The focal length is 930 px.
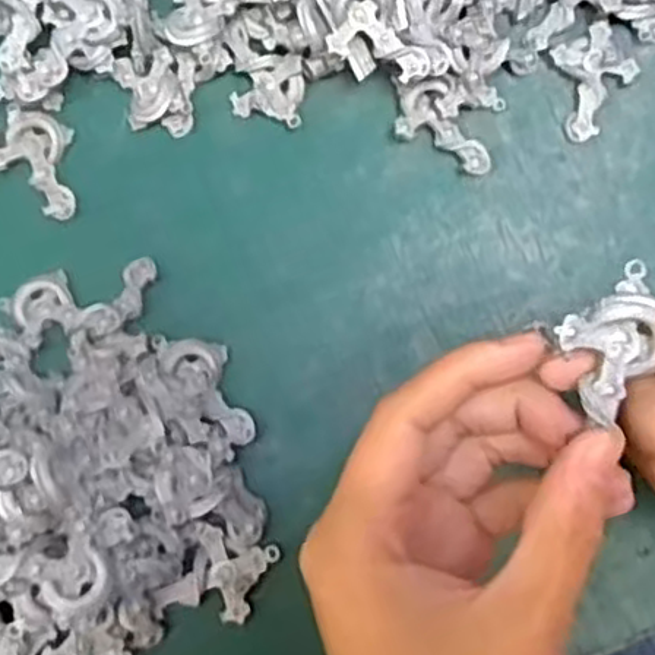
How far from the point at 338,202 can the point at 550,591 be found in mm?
190

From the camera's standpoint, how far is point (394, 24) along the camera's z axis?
350mm

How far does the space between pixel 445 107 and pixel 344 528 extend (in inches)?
7.71

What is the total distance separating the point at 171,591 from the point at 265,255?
130mm

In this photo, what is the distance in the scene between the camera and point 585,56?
37.0 cm

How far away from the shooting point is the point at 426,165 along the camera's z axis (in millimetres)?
370

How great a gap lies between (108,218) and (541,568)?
226 mm

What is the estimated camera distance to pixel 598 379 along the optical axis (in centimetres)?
23.9

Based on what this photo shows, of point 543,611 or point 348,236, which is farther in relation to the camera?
point 348,236

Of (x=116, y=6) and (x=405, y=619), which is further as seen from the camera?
(x=116, y=6)

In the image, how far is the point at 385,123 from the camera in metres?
0.37

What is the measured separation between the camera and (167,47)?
36.6cm

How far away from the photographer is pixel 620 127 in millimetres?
372

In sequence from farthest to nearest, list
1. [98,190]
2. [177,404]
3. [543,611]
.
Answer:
1. [98,190]
2. [177,404]
3. [543,611]

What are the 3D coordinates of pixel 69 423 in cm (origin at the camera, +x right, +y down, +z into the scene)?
(-9.2, 3.4, 33.3)

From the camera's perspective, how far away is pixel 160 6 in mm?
377

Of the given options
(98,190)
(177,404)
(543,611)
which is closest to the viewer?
(543,611)

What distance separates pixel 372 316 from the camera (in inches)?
14.31

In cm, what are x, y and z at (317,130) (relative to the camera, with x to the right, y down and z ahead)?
(-0.4, -7.9, 37.1)

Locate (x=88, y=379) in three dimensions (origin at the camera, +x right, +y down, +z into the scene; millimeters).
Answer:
(-88, 19, 344)

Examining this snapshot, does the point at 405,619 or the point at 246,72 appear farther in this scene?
the point at 246,72

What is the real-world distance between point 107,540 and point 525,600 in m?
0.15

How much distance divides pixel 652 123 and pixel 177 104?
19.0 centimetres
